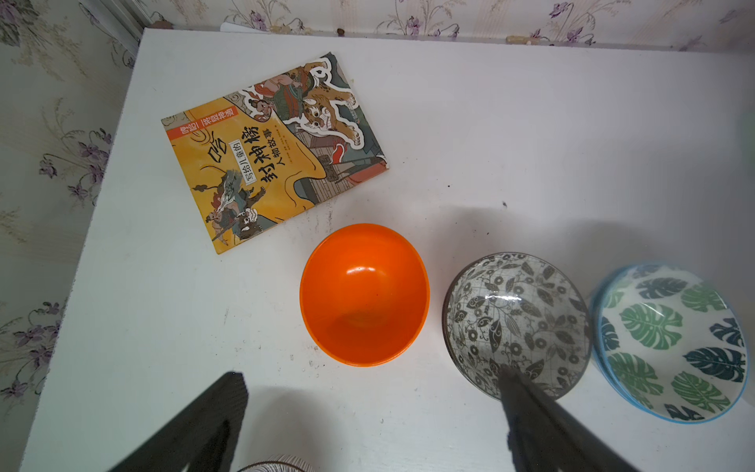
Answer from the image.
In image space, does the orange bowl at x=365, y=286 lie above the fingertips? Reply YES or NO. YES
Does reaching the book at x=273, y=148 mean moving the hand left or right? Left
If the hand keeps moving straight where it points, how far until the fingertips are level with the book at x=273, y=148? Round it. Roughly 28cm
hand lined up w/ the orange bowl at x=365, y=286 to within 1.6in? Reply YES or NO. NO
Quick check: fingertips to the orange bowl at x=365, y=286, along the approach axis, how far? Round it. Roughly 16cm
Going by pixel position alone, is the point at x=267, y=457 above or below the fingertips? Below
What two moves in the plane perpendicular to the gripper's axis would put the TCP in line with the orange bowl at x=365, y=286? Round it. 1cm left / 8cm down
